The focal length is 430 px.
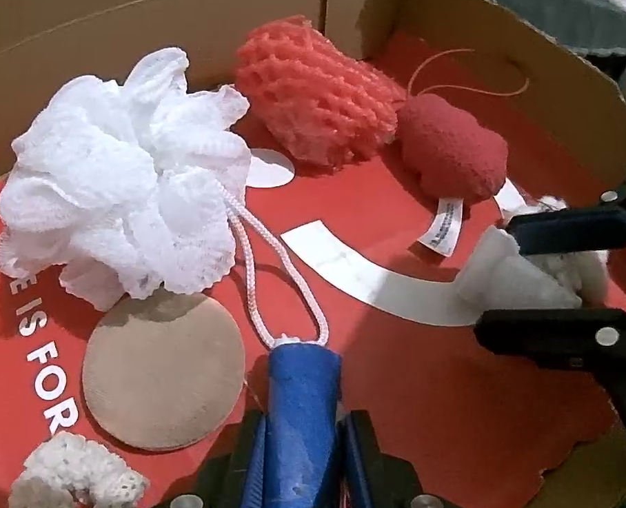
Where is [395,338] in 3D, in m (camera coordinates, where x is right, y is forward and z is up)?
(0.029, 0.146, -0.029)

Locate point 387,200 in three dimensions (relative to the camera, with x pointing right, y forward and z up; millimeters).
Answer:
(34, 192, 25)

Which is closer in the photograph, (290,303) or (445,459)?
(445,459)

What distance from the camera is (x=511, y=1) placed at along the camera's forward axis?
654 millimetres

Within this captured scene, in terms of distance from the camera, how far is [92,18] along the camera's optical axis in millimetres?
159

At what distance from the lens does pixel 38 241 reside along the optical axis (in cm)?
10.2

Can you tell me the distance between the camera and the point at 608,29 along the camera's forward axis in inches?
36.01

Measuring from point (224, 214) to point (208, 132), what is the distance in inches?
1.12

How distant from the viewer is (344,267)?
0.530 feet

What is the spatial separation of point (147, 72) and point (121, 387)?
0.10 metres

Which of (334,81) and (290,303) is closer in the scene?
(290,303)

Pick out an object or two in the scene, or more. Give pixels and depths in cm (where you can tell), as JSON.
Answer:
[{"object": "white mesh pouf", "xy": [129, 180]}, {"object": "rolled blue cloth", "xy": [296, 475], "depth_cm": 9.3}, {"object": "dark red sponge", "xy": [451, 150], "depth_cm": 17.9}, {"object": "cardboard box", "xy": [142, 33], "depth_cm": 18.2}, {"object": "red net sponge", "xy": [313, 97]}]

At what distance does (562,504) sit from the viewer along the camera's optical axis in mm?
93

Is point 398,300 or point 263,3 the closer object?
point 398,300

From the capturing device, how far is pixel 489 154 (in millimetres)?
177

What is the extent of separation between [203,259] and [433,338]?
3.35 inches

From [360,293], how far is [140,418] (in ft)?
0.29

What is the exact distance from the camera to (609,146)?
0.587 feet
